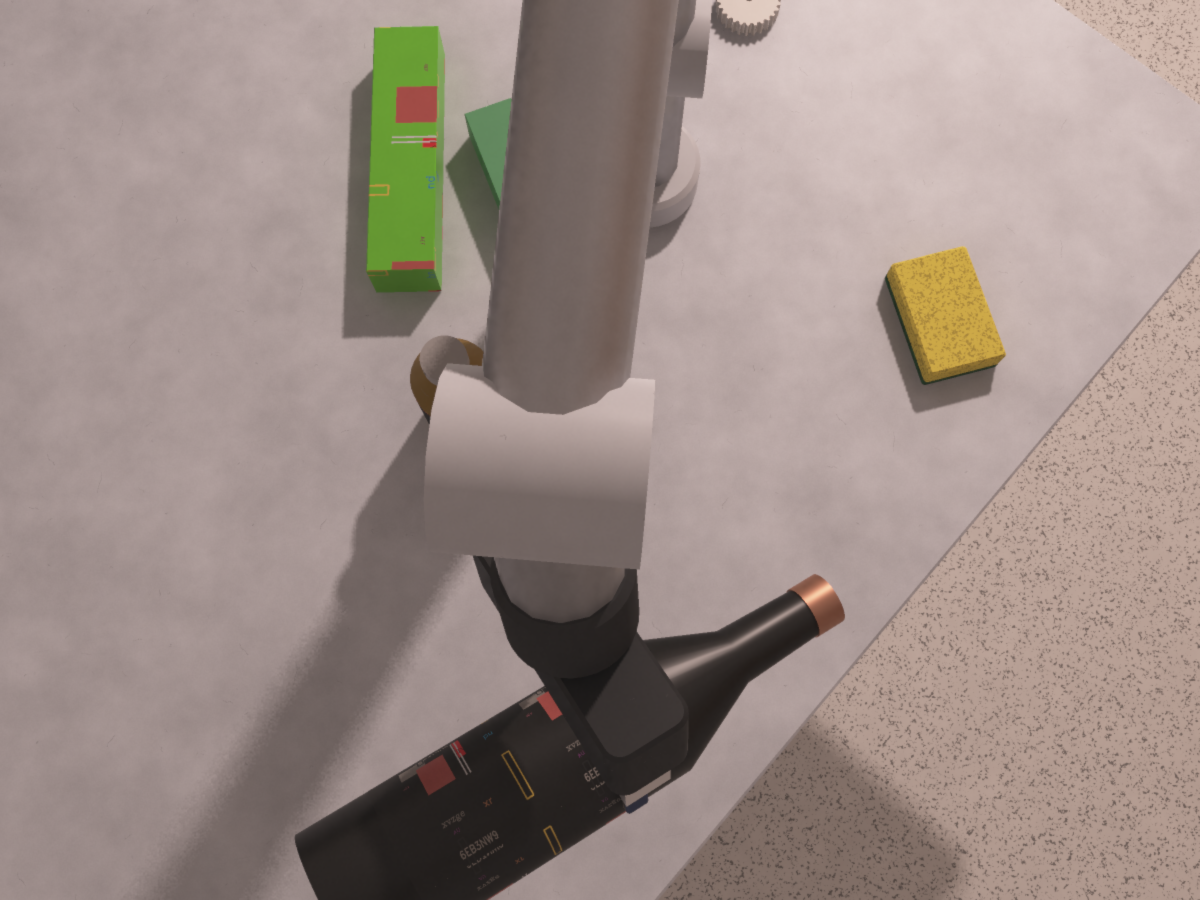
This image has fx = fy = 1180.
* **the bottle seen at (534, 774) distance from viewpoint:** 57 cm
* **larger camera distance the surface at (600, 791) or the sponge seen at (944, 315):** the sponge seen at (944, 315)
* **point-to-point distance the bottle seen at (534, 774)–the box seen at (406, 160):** 49 cm
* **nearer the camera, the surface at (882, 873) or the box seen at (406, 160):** the box seen at (406, 160)
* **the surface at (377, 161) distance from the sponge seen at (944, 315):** 43 cm
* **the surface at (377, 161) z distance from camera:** 87 cm
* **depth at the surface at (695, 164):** 87 cm
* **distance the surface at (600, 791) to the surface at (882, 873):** 103 cm
